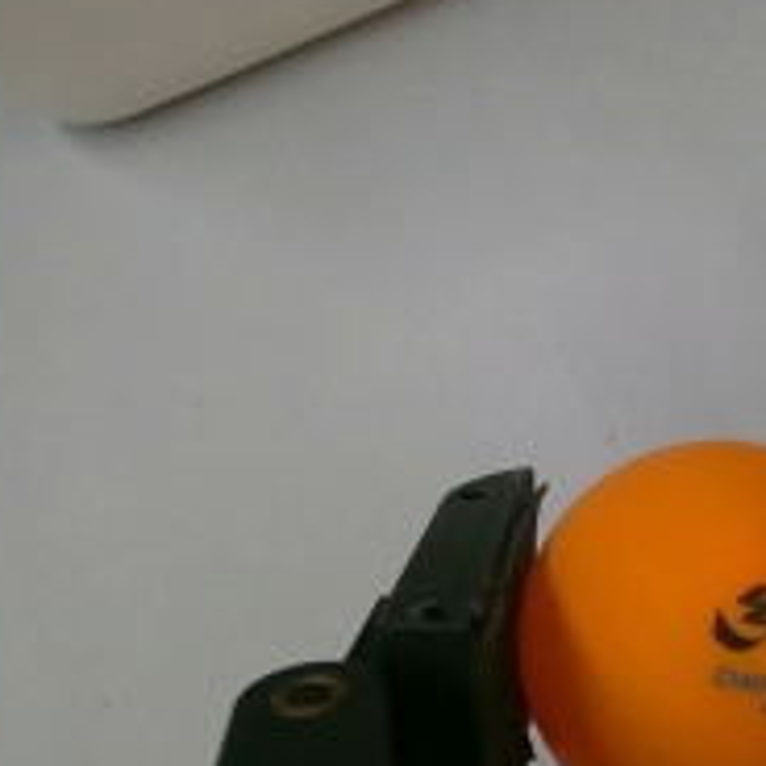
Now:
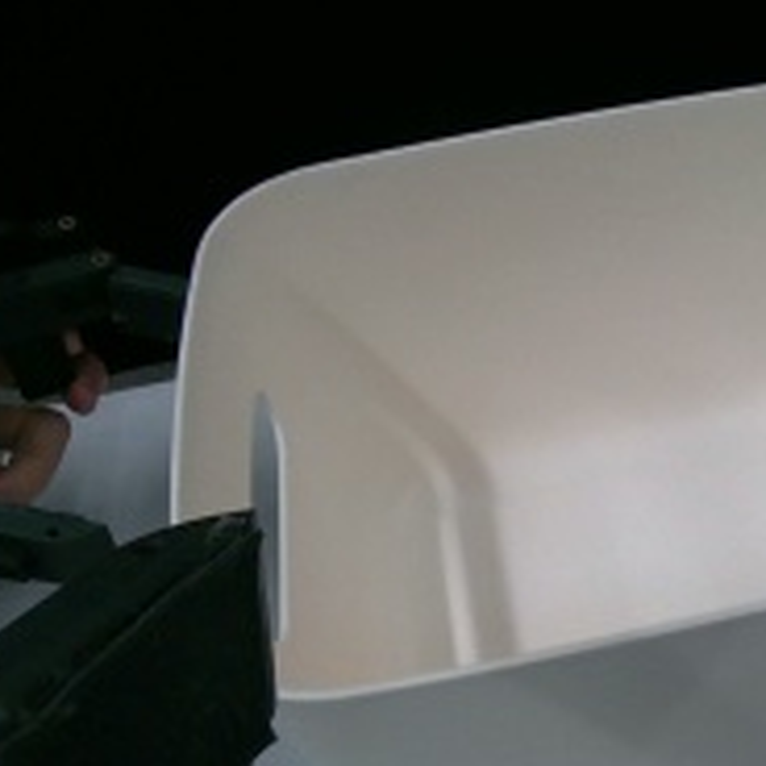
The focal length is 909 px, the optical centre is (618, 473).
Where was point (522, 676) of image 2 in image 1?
out of view
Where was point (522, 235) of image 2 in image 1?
out of view
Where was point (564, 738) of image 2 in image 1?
out of view
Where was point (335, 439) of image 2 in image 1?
out of view
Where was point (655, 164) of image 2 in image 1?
out of view
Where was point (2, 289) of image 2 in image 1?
out of view
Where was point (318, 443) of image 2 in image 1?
out of view
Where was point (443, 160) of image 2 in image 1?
out of view
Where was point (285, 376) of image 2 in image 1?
out of view
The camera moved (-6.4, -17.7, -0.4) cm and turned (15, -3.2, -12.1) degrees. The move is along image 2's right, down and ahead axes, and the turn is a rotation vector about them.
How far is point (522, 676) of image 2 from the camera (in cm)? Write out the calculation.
Same point in image 1: out of view, so can't triangulate
Depth by eye ≈ 17.5 cm
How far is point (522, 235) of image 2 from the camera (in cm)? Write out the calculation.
Same point in image 1: out of view, so can't triangulate
Depth by eye ≈ 31.3 cm
